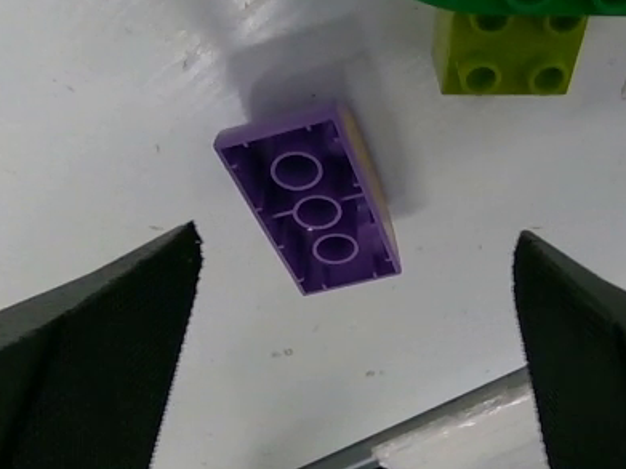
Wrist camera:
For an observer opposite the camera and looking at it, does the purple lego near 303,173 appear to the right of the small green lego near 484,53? yes
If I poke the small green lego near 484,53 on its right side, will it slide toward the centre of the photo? yes
